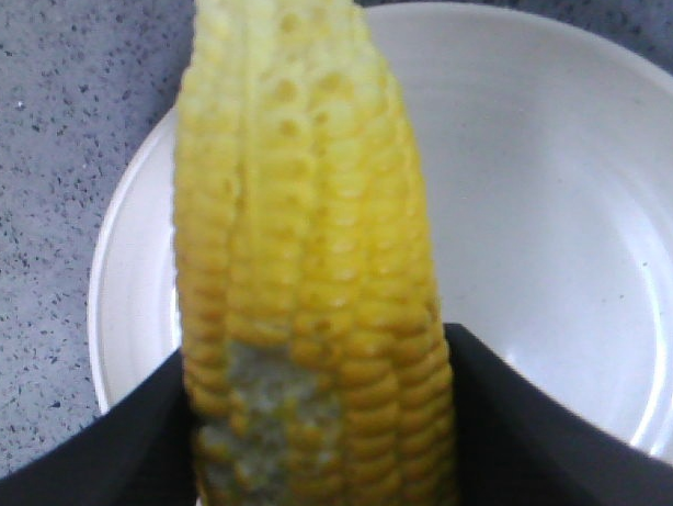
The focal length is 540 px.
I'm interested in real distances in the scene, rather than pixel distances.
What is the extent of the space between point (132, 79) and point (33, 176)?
0.180 ft

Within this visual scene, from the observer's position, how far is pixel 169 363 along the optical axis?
0.101m

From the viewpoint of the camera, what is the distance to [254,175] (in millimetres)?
77

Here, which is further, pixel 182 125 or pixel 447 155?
pixel 447 155

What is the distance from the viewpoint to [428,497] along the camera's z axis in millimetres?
93

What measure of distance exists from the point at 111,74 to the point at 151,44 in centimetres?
1.8

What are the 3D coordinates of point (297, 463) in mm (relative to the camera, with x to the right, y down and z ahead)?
(-6, 31, 83)

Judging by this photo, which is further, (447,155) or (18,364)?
(18,364)

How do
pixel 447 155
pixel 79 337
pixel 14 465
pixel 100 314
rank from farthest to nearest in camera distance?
1. pixel 14 465
2. pixel 79 337
3. pixel 100 314
4. pixel 447 155

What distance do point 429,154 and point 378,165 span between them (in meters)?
0.076

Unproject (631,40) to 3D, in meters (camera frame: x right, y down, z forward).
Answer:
(0.079, -0.057, 0.146)

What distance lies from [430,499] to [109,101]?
160 mm

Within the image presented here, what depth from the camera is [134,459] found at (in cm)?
7.3

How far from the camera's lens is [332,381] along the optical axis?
8.2 cm

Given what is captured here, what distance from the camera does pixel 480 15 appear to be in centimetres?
12.9

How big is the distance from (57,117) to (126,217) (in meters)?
0.056

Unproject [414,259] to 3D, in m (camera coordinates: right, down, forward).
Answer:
(0.012, 0.001, 0.086)

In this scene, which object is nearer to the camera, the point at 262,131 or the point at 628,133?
the point at 262,131

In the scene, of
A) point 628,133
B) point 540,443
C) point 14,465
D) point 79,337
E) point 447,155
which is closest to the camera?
point 540,443

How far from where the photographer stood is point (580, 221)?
0.486ft

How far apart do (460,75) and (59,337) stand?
17.4 centimetres

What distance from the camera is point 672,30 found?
0.143 metres

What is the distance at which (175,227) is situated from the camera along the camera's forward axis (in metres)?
0.086
